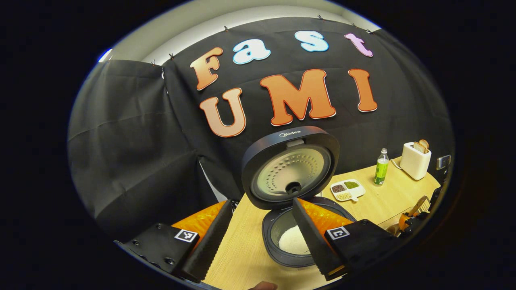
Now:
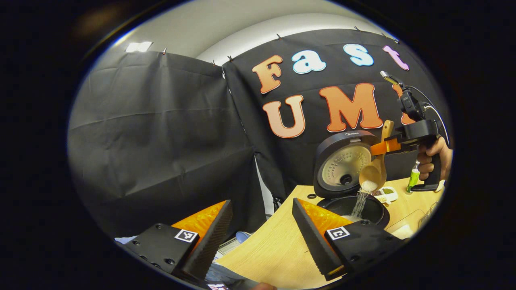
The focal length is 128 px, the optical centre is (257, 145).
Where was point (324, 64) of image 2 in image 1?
[268, 52]
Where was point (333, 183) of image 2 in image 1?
[277, 193]
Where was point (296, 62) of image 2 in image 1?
[238, 52]
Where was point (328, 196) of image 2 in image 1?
[276, 207]
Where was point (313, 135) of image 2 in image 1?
[256, 132]
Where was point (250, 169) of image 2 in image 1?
[196, 175]
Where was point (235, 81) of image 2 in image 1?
[173, 80]
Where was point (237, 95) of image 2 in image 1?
[175, 95]
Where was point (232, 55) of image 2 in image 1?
[174, 53]
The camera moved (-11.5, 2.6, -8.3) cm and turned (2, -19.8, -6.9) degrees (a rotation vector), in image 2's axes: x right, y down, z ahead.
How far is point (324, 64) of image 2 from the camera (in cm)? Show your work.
Same point in image 1: (268, 52)
Lens distortion: too large to triangulate
Depth: about 59.9 cm
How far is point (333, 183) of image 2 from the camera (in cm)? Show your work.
Same point in image 1: (277, 193)
Lens distortion: too large to triangulate
Depth: about 37.0 cm
